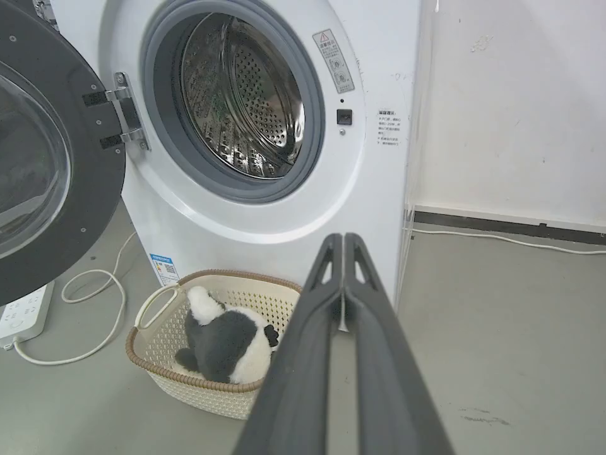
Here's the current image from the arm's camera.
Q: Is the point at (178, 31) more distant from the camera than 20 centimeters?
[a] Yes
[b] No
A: a
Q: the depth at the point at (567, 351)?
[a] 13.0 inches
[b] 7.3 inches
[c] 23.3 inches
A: c
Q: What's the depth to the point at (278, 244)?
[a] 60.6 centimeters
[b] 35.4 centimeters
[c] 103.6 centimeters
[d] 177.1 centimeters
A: a
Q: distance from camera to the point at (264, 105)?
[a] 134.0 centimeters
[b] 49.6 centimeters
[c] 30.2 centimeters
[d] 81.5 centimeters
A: d
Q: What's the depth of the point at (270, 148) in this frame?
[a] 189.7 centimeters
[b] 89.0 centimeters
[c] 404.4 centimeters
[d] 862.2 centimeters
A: b
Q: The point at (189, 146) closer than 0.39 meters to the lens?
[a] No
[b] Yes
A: a
